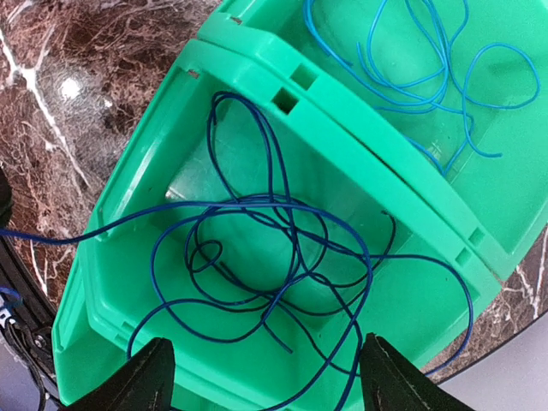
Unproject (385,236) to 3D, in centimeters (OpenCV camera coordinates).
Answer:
(7.6, 1.9, 17.6)

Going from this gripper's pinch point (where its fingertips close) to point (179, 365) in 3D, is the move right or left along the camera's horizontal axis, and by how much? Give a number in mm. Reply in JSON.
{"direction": "left", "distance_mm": 40}

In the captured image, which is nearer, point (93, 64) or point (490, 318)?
point (93, 64)

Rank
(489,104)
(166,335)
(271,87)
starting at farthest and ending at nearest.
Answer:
(489,104) → (166,335) → (271,87)

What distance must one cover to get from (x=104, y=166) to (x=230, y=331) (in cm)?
13.2

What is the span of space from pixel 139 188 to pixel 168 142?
0.027 meters

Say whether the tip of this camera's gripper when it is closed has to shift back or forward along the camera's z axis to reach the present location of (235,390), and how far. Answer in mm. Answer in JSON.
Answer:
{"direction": "forward", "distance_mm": 26}

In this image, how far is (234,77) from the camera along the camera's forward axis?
84 millimetres

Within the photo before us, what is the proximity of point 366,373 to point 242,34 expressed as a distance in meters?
0.128

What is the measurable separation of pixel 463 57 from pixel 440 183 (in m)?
0.118

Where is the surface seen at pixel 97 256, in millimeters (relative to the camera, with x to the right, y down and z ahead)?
(-82, 25, 126)

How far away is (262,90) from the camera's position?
83 mm

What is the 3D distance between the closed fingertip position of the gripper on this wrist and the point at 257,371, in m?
0.048

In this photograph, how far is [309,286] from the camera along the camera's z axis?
187 millimetres

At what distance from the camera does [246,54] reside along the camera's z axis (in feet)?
0.277

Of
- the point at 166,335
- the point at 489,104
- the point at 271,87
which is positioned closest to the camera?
the point at 271,87

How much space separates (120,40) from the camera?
0.493ft

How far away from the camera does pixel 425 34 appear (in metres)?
0.139

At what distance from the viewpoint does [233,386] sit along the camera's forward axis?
0.391 ft

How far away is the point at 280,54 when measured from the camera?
81 mm

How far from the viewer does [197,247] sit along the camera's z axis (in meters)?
0.178

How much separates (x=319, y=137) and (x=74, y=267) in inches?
6.55

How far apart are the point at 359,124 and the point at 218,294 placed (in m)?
0.124

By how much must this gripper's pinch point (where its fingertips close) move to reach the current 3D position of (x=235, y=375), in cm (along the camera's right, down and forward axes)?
(-1.4, 2.7, 2.7)

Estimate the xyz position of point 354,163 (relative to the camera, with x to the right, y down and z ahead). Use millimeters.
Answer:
(27, -13, 88)

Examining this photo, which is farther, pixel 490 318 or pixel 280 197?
pixel 490 318

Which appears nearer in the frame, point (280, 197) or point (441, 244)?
point (441, 244)
